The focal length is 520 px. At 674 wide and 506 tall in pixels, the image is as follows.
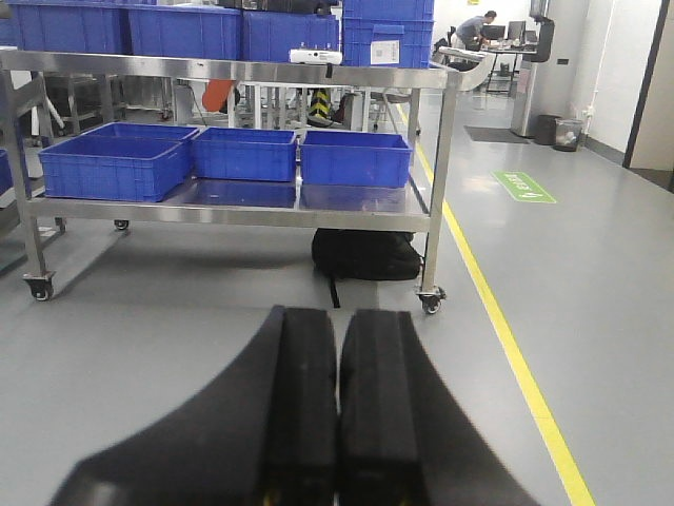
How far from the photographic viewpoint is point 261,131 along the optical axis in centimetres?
227.9

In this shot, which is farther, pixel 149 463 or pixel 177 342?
pixel 177 342

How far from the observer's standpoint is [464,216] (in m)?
2.90

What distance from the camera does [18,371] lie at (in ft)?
4.96

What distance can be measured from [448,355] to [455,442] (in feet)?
5.54

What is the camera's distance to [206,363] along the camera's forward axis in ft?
5.21

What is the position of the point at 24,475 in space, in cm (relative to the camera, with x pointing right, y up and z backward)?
(-67.7, -55.8, -117.3)

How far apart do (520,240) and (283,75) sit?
157.5 centimetres

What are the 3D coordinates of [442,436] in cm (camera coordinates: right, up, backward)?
(1.7, -3.0, -7.6)

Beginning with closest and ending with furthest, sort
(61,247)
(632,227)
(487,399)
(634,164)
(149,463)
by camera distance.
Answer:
(149,463)
(487,399)
(61,247)
(632,227)
(634,164)

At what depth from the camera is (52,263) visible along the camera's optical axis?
2177 mm

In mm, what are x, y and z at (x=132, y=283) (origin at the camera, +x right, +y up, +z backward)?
(-752, -212, -2036)

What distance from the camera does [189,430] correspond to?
7.0cm

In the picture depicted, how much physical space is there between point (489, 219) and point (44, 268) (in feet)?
7.11

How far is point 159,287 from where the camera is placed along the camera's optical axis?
200.9cm

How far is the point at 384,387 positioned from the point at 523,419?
4.992 feet

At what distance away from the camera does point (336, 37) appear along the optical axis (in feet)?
5.74

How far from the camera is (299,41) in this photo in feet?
5.74

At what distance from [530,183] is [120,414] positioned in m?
3.05

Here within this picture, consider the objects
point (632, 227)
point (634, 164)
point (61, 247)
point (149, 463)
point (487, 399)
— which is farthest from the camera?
point (634, 164)

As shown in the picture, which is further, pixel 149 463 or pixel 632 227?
pixel 632 227

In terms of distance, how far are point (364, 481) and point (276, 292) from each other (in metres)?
1.96
